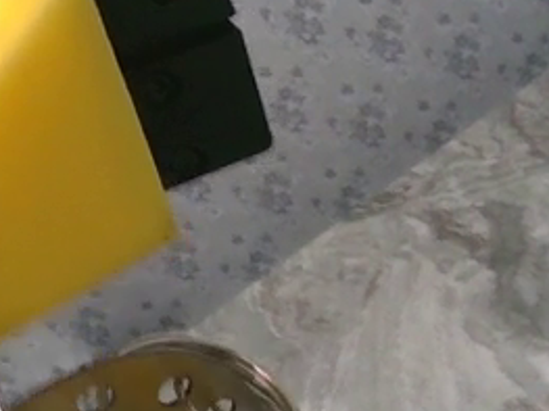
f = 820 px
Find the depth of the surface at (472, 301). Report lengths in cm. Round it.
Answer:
61 centimetres
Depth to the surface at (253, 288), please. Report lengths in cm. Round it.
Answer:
78 centimetres
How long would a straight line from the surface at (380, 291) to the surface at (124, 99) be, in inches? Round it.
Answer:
24 inches
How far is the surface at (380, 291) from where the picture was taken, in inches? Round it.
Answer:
27 inches
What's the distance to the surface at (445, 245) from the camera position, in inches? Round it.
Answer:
27 inches
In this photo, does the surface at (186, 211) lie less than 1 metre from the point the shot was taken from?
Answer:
yes
